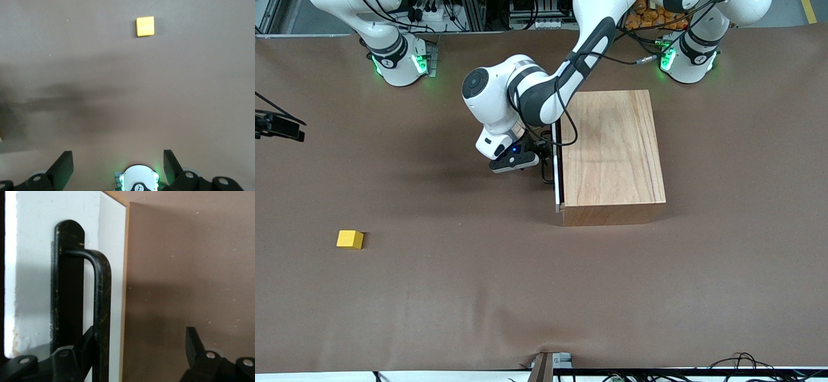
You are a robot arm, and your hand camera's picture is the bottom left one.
required lateral move for the handle bar seen at (103, 297) = Left
